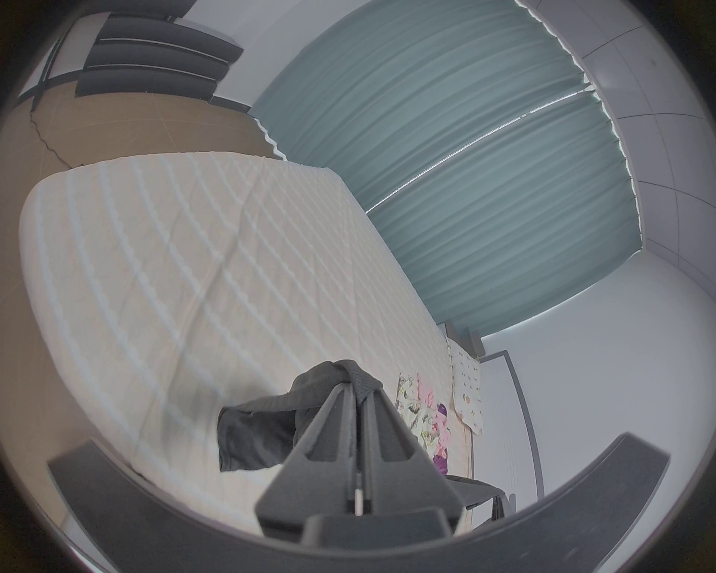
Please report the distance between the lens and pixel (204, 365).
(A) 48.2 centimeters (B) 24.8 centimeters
B
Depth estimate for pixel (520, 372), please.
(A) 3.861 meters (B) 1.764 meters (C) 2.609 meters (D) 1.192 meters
D
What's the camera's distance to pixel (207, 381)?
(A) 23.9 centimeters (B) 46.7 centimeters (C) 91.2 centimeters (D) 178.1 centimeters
A
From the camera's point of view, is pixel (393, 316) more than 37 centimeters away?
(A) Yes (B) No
A
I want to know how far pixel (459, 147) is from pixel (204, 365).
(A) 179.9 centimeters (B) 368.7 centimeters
A
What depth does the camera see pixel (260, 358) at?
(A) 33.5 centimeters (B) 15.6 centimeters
A
